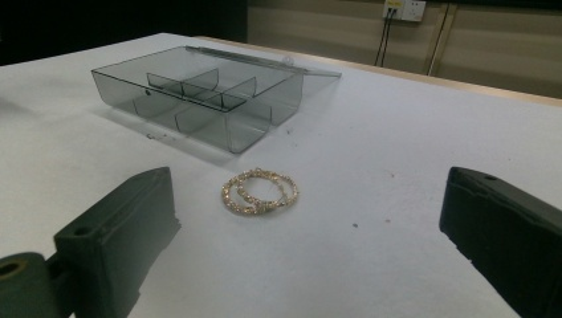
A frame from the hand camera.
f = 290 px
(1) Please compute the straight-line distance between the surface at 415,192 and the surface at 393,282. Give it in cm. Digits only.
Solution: 8.1
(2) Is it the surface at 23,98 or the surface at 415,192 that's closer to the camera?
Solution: surface at 415,192
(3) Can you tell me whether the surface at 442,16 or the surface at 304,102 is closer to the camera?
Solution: surface at 304,102
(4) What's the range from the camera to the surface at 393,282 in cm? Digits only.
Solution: 14.8
